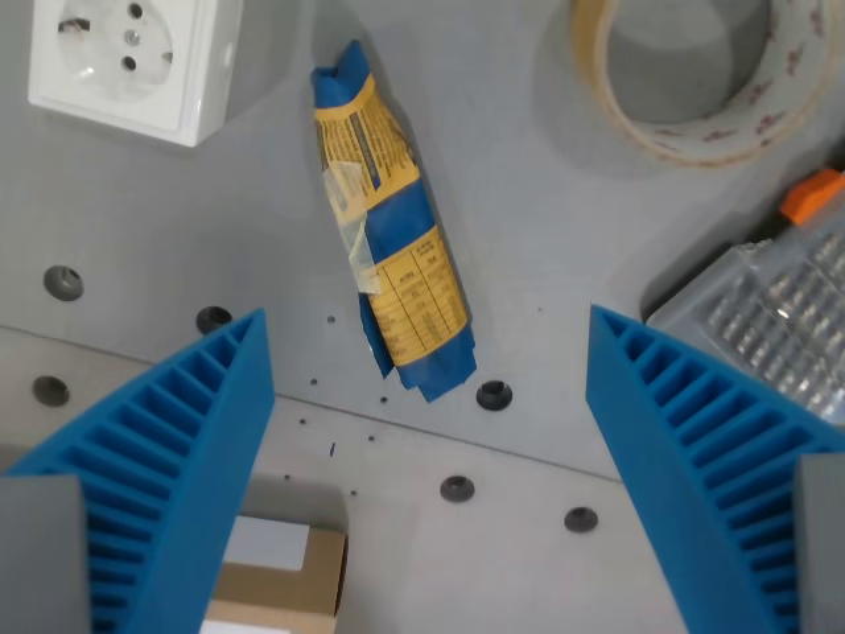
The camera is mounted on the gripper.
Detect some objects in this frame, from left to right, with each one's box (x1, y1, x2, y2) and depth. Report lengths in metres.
- white power socket: [29, 0, 243, 147], 0.295 m
- brown cardboard box: [206, 528, 347, 634], 0.387 m
- blue yellow wrapped package: [312, 41, 477, 402], 0.346 m
- tape roll: [570, 0, 841, 166], 0.300 m
- clear plastic box: [648, 193, 845, 425], 0.357 m

